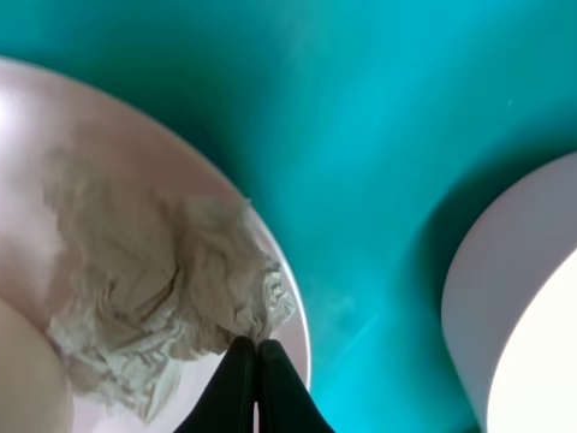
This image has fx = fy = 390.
Roughly how far is pixel (183, 45) from pixel (575, 229) in the actual scene (cm)? Just the number. 10.6
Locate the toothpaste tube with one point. Not in frame
Locate a crumpled white-beige paper with one point. (148, 289)
How much distance separates the camera from pixel (316, 356) (cm)? Just the number. 14.7
